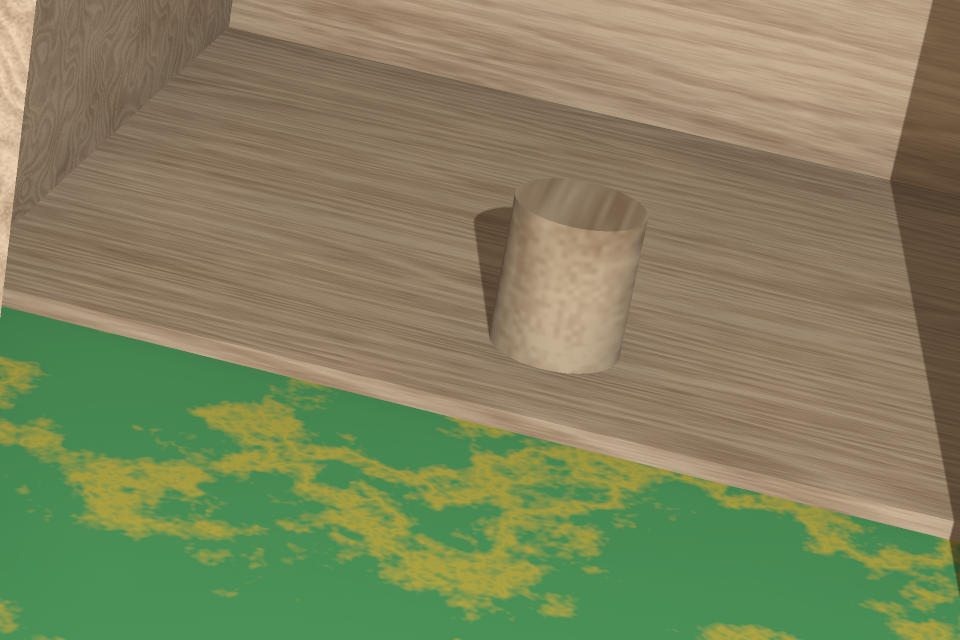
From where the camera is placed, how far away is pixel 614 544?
32.25 inches

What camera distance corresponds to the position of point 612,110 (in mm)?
1135

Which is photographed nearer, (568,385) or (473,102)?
(568,385)

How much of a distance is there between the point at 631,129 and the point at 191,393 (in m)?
0.31

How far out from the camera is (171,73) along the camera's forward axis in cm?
108.7

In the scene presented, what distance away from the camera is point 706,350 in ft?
3.08

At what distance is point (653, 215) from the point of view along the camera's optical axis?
104.4 cm

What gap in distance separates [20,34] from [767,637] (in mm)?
264

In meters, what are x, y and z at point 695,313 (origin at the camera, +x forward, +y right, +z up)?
(0.967, 0.070, 0.002)

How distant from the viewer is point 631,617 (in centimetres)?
78.2

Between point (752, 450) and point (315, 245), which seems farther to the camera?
point (315, 245)

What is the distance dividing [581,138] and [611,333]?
21.1 centimetres

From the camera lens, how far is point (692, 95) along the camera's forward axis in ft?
3.69

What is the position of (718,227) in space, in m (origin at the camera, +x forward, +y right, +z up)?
(1.044, 0.084, 0.033)

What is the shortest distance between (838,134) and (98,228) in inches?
12.28

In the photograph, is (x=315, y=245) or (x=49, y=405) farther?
(x=315, y=245)

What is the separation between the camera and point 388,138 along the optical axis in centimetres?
107.1
